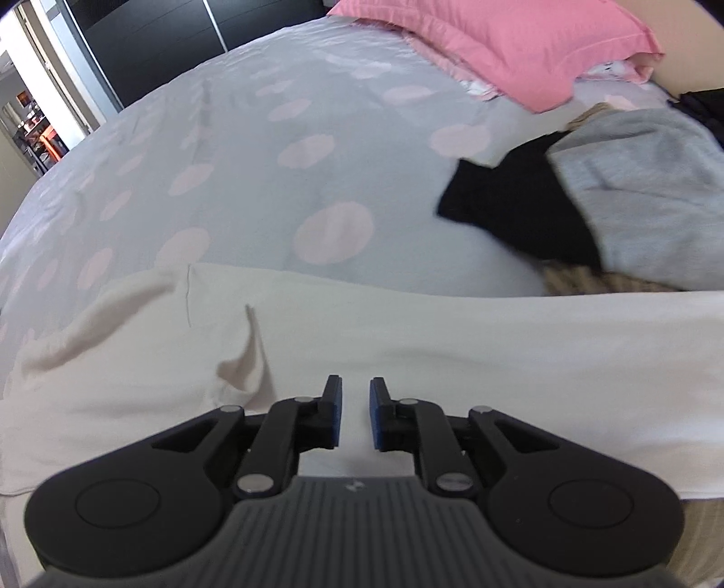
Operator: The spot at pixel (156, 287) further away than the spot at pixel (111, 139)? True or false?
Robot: False.
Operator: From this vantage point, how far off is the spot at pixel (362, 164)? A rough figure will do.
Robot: 347 mm.
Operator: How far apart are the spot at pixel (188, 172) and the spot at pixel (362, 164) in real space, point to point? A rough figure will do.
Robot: 274 mm.
